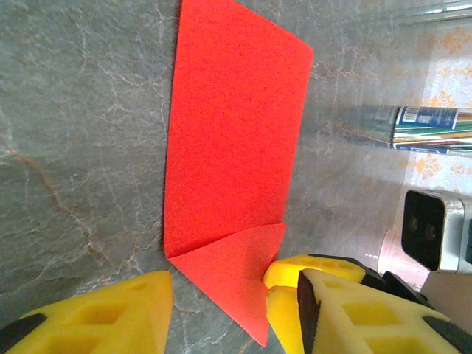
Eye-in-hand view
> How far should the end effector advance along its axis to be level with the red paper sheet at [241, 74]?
~70 mm
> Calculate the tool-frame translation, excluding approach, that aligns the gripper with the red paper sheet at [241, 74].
right: 2 mm, up: 57 mm
